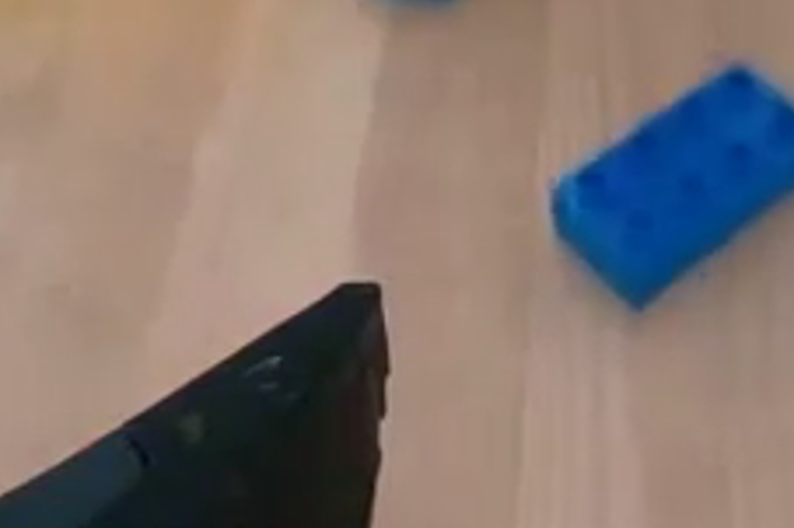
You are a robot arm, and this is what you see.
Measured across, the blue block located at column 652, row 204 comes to 34 mm.
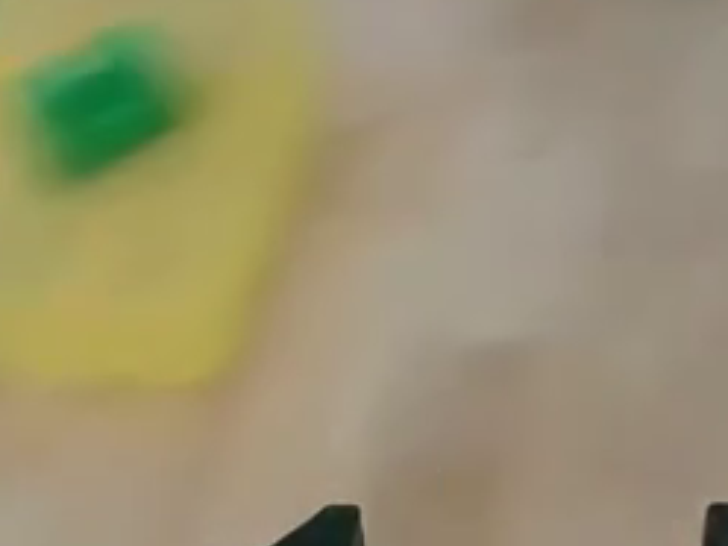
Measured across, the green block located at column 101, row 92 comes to 58 mm.
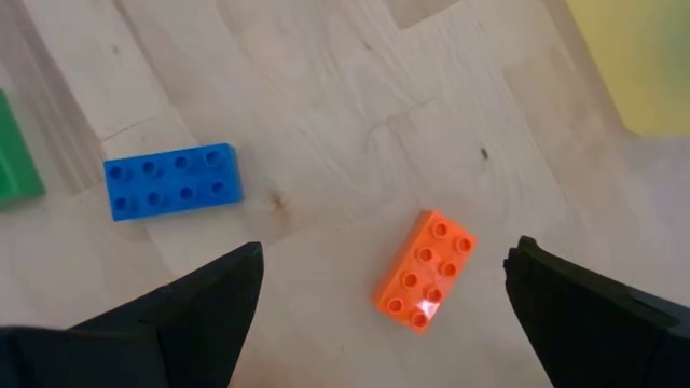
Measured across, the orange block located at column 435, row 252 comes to 34 mm.
